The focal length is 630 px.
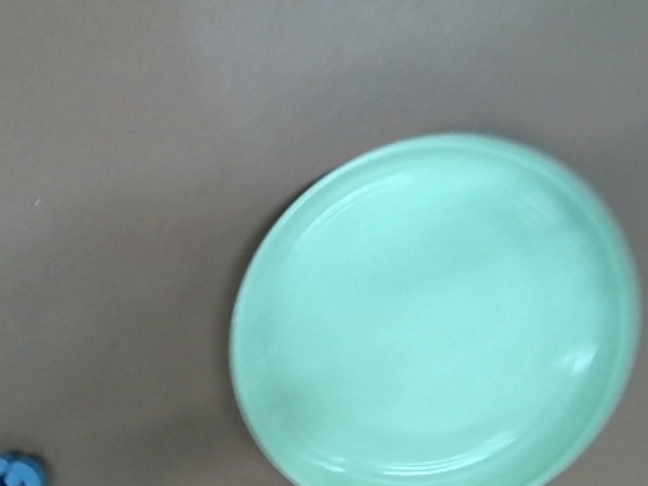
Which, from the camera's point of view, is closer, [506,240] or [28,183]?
[28,183]

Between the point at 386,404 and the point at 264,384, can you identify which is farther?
the point at 386,404

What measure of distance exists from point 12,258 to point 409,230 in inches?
7.78

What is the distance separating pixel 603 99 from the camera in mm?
321

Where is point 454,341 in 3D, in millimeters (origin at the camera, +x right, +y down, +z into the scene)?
(68, 52, 331)

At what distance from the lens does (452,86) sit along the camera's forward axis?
31.1 centimetres

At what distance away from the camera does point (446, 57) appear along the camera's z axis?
1.012 feet

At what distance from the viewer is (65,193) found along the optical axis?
0.30m

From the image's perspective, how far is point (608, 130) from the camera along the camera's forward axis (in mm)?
324

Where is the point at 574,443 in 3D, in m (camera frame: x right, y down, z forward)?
(0.129, 0.104, 0.326)

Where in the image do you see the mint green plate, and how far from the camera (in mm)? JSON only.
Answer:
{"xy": [436, 323], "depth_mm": 328}

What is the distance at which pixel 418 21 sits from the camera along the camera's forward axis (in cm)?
30.4

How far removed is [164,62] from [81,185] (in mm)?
71

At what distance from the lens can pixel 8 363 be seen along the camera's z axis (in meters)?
0.31

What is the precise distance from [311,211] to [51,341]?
0.489 feet

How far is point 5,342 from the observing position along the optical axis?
0.31 m

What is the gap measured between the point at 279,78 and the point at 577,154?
0.502 ft
